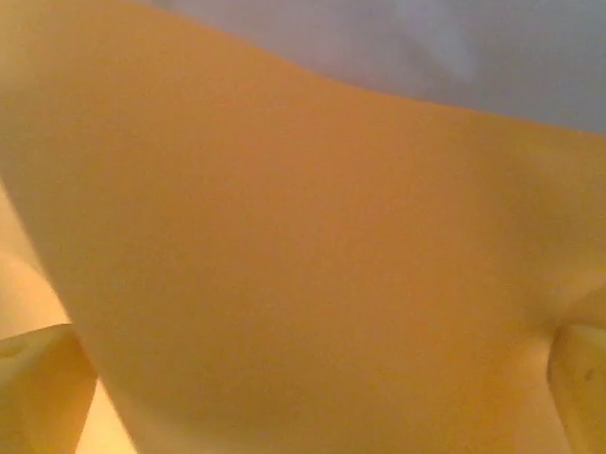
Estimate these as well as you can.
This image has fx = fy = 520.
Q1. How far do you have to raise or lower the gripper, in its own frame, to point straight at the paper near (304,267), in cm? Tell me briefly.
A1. That's 1.1 cm up, gripper frame.

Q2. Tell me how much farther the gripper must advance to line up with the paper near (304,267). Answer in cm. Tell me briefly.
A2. 1.0 cm in the pointing direction.

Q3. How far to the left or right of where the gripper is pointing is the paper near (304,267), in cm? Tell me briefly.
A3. Maybe 0.4 cm to the left.

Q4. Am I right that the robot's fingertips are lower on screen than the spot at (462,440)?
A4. No.

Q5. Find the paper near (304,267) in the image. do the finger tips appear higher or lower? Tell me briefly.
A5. In the image, the finger tips appear lower than the paper near (304,267).

